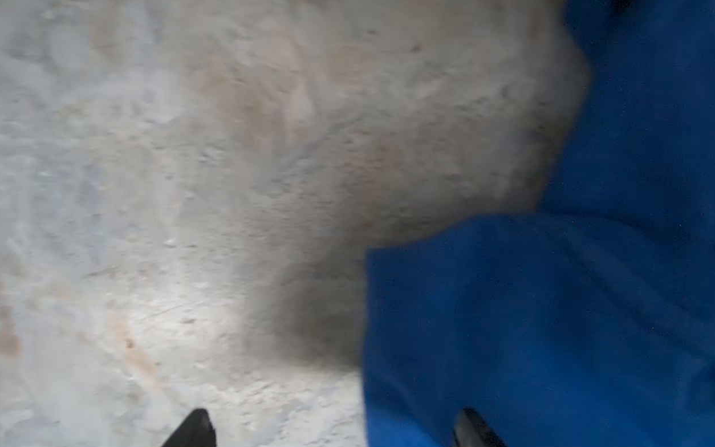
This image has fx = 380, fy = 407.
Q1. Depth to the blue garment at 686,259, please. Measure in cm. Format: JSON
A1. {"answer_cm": 12}

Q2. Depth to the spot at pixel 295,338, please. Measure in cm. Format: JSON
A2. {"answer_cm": 13}

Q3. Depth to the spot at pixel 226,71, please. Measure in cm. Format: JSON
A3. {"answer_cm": 11}

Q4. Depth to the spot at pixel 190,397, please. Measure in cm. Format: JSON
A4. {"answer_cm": 13}

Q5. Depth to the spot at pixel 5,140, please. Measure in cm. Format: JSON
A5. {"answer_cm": 11}

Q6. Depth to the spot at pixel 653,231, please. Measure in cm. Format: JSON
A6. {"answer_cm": 12}

